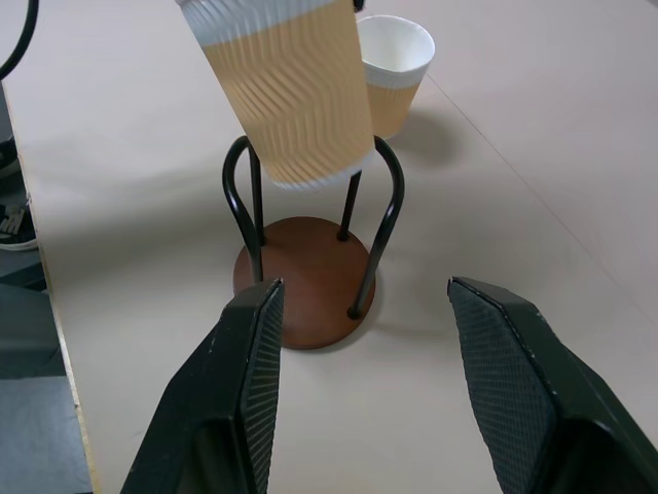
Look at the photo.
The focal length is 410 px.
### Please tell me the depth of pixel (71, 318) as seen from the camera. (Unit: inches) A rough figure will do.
11in

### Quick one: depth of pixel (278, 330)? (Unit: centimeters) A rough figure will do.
9cm

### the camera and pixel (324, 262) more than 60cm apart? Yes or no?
no

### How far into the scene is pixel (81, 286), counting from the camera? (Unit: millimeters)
294mm

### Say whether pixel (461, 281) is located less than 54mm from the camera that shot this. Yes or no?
no

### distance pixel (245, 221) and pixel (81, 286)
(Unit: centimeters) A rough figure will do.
17cm

